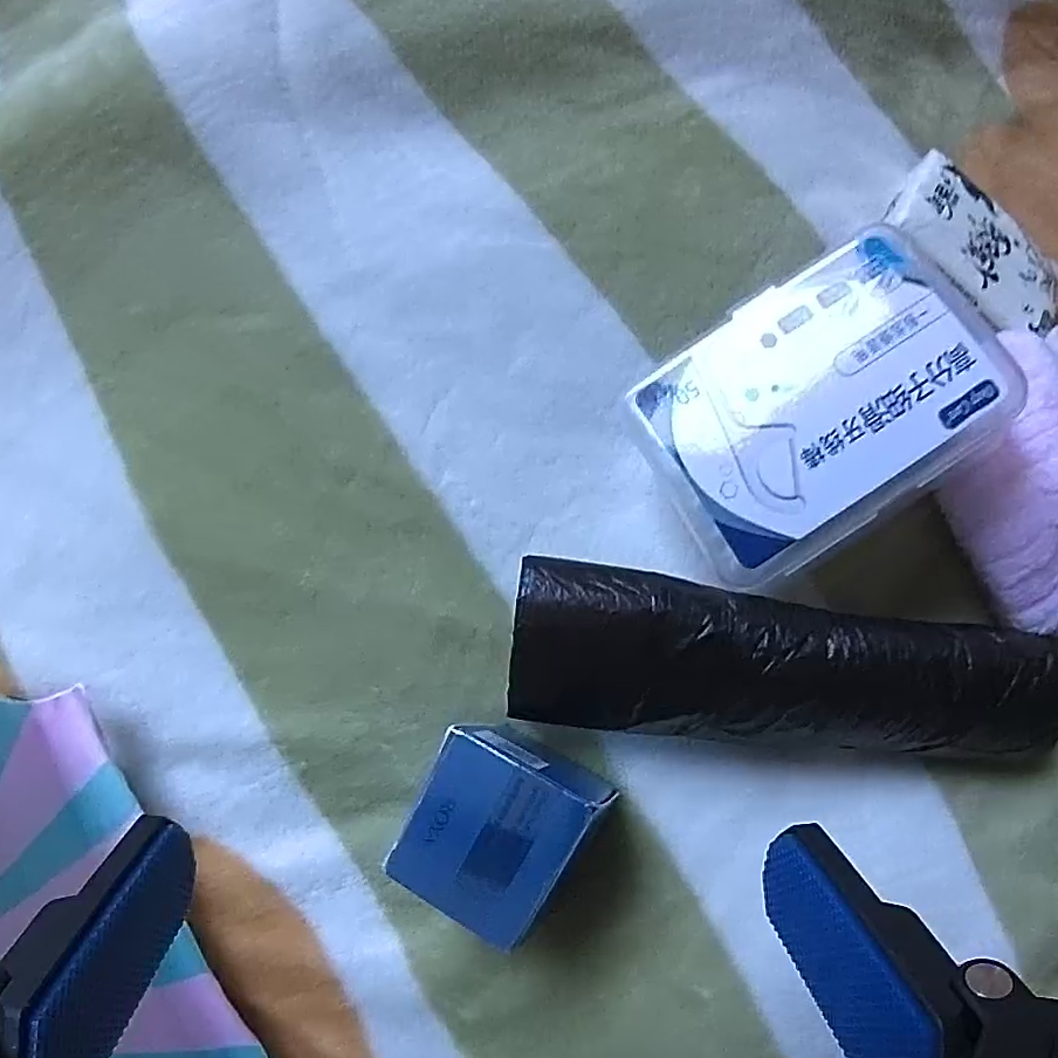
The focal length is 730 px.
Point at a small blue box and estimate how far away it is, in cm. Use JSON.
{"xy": [502, 817], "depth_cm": 14.4}
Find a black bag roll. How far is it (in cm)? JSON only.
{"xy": [612, 647], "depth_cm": 15.5}
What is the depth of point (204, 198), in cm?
19.8
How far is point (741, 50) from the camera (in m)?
0.193
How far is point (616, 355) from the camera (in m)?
0.192
